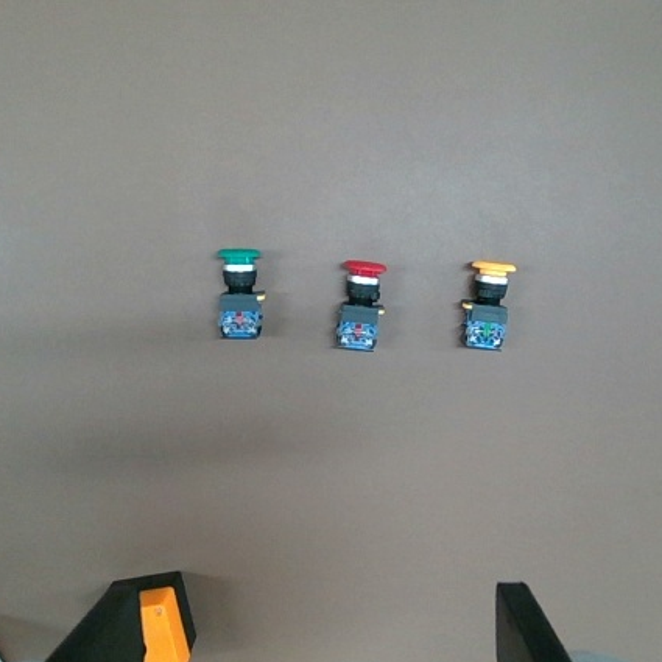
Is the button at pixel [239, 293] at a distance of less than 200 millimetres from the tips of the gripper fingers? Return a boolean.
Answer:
False
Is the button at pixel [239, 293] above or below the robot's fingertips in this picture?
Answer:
Above
